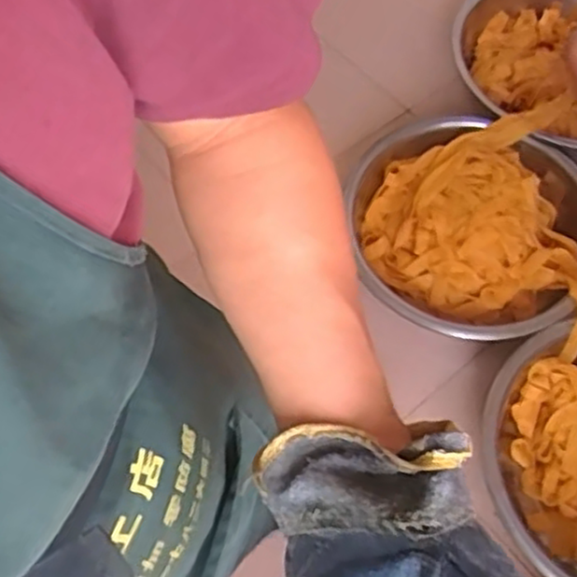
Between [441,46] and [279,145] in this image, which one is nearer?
[279,145]

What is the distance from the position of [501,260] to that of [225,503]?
1.043 meters

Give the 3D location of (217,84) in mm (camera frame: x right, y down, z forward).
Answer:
(-30, -88, 317)

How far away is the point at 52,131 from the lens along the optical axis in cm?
24.4

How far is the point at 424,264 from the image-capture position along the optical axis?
1450 millimetres

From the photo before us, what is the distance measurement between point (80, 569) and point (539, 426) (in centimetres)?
116.1

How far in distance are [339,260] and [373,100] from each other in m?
1.557

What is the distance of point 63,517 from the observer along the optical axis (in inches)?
11.20

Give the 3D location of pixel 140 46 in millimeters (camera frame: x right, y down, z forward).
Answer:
(-56, -92, 280)

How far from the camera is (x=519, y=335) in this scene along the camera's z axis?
4.338 ft

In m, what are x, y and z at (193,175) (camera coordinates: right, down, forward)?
(-0.051, -0.062, 0.400)

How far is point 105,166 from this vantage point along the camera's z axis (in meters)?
0.278

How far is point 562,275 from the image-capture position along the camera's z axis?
1406 mm

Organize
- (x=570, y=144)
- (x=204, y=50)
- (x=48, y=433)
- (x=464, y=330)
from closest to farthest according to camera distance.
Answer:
(x=48, y=433)
(x=204, y=50)
(x=464, y=330)
(x=570, y=144)

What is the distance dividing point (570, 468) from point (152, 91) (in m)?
1.193

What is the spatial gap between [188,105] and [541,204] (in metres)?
1.328

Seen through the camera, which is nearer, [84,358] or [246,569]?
[84,358]

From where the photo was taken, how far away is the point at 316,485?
33.5cm

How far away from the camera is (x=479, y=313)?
1.446 meters

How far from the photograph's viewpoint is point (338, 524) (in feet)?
1.071

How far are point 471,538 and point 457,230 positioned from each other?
1.183 meters

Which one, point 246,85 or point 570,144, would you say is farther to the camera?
point 570,144

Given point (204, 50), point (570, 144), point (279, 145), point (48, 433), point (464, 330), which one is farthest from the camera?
point (570, 144)
